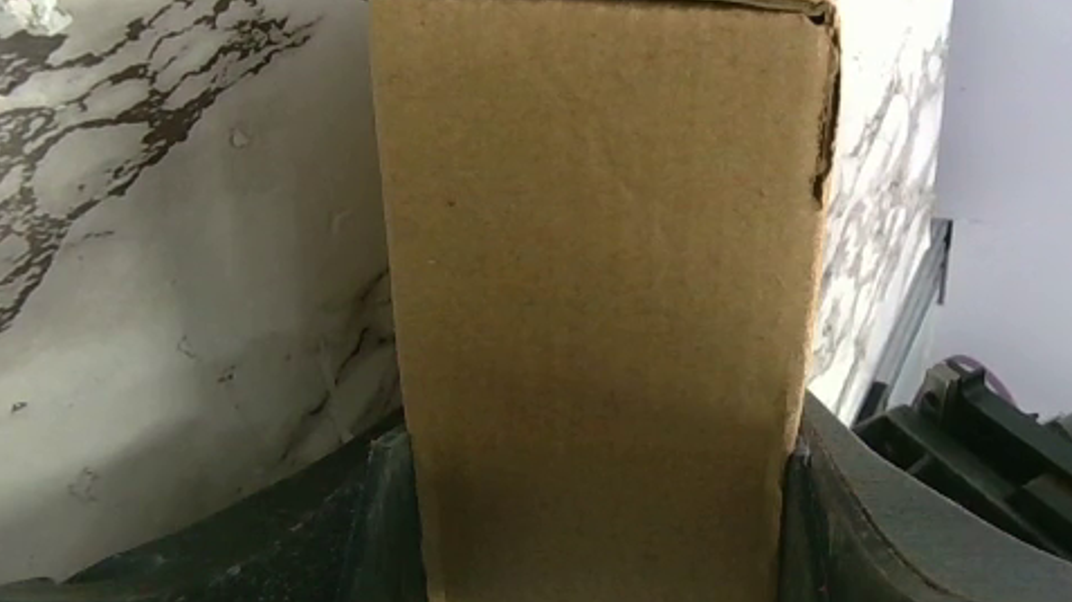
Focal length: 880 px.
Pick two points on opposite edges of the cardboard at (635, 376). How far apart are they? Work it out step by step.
Real size ≈ 5.0 cm
Edge pixels: (405, 405), (806, 356)
Size in pixels = √((806 - 405)² + (405 - 356)²) = 404 px
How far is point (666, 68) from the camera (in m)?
0.094
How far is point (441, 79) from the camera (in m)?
0.096
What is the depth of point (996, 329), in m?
0.816
